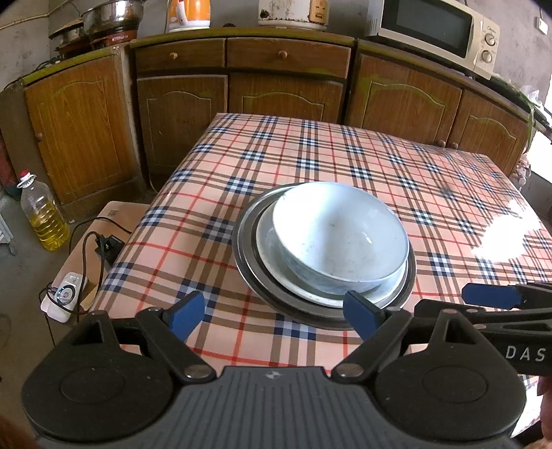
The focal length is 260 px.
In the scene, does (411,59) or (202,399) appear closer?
(202,399)

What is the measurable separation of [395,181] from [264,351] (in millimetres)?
388

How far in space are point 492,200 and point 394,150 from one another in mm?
285

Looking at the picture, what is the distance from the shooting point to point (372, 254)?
24.9 cm

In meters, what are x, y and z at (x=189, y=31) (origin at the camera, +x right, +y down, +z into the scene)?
(-0.270, -0.647, 0.594)

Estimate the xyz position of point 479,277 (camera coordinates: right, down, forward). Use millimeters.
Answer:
(299, 61, 286)

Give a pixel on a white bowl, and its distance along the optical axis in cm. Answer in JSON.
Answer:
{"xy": [340, 233], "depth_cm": 28.1}

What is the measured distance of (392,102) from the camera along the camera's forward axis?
66.8cm

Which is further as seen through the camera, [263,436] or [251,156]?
[251,156]

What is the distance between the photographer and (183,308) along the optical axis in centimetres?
11.4

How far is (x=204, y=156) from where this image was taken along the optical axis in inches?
16.73

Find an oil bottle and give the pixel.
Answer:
(43, 214)

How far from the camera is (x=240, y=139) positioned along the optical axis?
1.637 feet

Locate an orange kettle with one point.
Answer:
(188, 13)

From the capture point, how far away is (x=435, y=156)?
1.806 ft

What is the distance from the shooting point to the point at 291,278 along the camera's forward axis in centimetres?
20.7

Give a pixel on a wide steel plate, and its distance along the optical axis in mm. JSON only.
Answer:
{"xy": [247, 255], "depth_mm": 233}

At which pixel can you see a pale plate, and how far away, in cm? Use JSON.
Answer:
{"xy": [272, 262], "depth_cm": 21.6}

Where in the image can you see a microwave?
(434, 29)

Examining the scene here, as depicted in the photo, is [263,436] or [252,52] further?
[252,52]

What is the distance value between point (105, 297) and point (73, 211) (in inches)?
37.60

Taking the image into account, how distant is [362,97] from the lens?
26.80 inches

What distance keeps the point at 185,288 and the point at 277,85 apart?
70.0 centimetres
